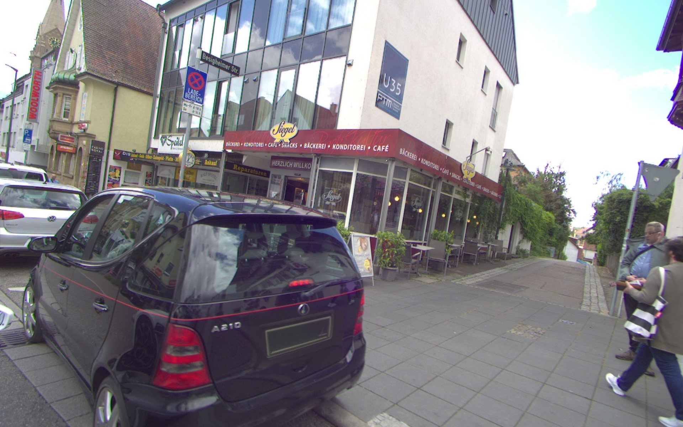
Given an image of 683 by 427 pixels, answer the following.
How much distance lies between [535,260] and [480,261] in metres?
6.92

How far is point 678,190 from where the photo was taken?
12.2m

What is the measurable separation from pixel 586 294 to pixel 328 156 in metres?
8.40

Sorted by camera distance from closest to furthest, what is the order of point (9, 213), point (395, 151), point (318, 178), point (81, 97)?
1. point (9, 213)
2. point (395, 151)
3. point (318, 178)
4. point (81, 97)

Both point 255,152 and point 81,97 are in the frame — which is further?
point 81,97

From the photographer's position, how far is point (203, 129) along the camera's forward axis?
17.0 meters

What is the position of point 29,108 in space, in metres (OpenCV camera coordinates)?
(-27.75, -9.74, 31.08)

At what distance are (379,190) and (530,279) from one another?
609cm

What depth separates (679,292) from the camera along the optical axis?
10.1ft

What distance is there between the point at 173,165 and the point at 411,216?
14.0 m

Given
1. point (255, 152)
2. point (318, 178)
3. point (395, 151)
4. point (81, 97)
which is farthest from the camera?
point (81, 97)

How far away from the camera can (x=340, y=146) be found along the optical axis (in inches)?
396

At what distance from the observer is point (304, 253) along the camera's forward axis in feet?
8.72

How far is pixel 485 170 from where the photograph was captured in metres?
20.1

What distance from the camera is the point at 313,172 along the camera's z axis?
10.7m

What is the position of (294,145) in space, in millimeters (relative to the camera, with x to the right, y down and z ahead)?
(-1545, -2409, 11234)

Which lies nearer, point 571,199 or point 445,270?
point 445,270

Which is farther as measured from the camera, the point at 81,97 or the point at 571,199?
the point at 571,199

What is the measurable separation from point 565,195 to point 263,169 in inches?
1590

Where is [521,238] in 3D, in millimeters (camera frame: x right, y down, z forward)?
(9995, 816, 19665)

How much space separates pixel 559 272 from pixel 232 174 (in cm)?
1516

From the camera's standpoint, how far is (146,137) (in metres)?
22.5

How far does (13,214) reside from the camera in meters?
5.61
